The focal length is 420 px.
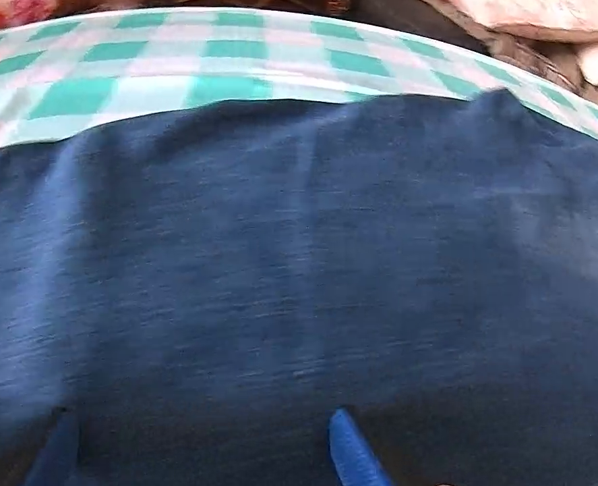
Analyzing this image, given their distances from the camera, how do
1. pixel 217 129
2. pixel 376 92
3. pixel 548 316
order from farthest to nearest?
pixel 376 92, pixel 217 129, pixel 548 316

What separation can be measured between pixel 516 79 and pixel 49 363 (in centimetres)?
60.1

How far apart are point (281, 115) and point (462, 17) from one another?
72.0 centimetres

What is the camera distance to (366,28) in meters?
0.482

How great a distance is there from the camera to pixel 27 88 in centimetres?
26.7

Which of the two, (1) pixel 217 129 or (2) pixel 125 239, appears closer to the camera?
(2) pixel 125 239

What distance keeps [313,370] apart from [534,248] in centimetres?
14.7

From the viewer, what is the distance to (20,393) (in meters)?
0.101

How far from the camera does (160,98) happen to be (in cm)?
25.8

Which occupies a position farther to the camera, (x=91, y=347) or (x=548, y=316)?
(x=548, y=316)

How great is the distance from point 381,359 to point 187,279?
0.074 meters

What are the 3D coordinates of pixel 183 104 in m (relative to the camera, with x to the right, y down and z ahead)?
(-0.070, -0.092, 0.253)

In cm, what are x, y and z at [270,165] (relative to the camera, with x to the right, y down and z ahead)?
(-1.3, -3.7, 19.7)

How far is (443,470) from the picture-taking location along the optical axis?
4.42 inches

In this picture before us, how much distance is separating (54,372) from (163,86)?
0.734 ft

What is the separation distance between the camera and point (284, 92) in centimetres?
28.3

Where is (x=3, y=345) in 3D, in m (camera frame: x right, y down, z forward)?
(-0.098, 0.032, 0.111)

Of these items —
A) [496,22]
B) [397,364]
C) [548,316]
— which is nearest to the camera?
[397,364]

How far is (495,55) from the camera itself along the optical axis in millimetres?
710

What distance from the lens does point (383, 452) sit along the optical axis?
0.087 metres

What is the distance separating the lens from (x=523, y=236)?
0.202 meters

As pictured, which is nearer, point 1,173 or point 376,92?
point 1,173

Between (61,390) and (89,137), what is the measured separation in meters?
0.134
